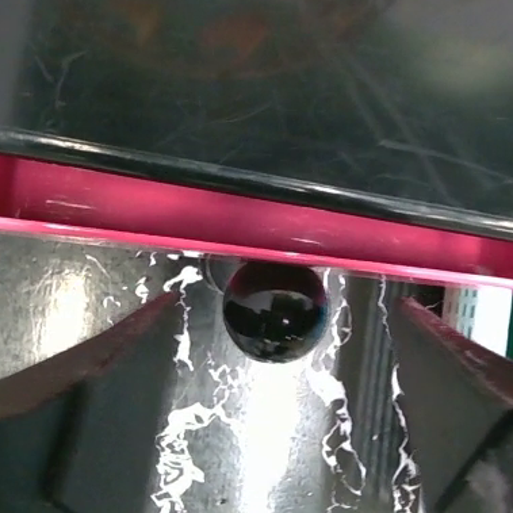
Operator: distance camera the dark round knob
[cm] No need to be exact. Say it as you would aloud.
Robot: fourteen centimetres
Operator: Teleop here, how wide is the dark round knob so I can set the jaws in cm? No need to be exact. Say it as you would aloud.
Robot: three centimetres
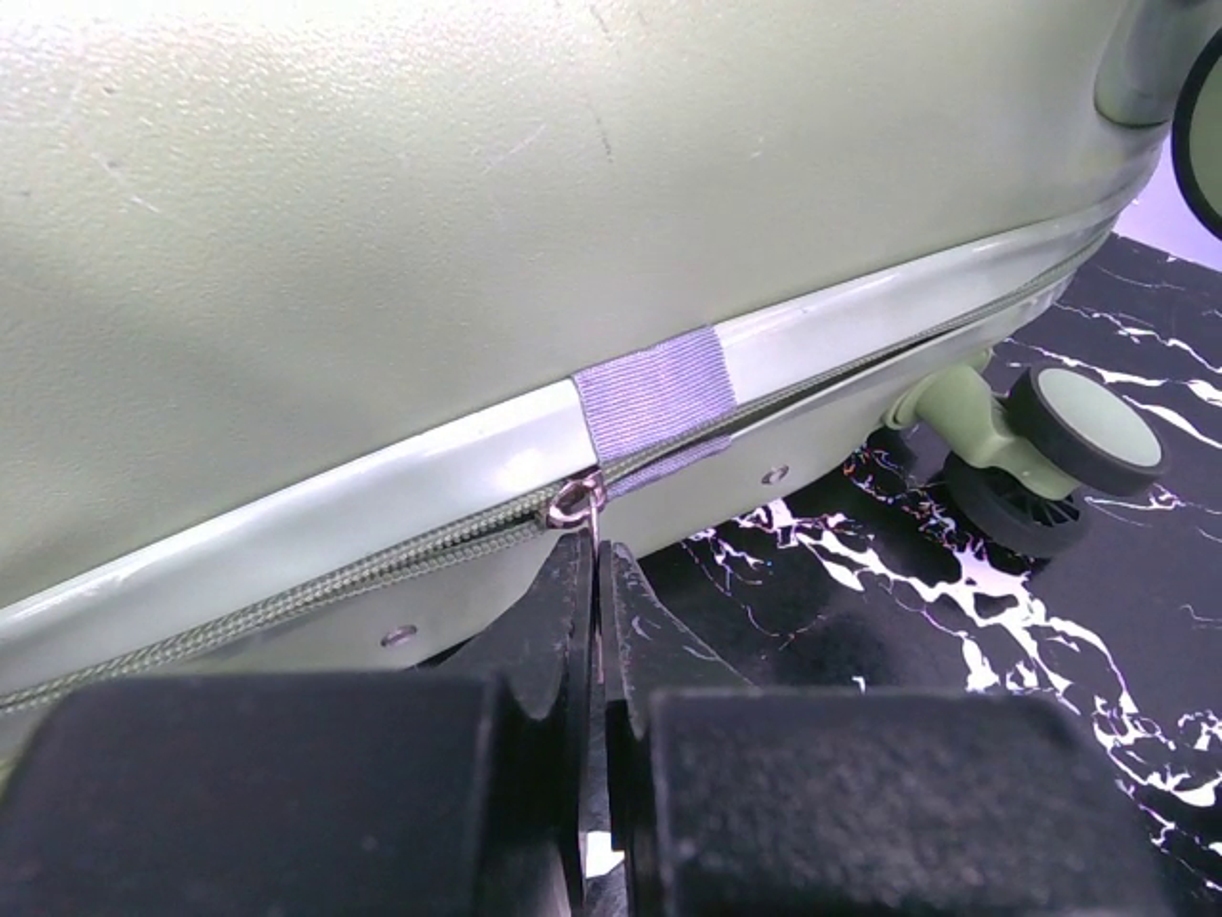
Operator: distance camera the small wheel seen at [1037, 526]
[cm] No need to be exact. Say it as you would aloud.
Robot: twenty-seven centimetres
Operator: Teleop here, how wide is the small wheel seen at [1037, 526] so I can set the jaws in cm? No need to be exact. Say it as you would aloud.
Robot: two centimetres
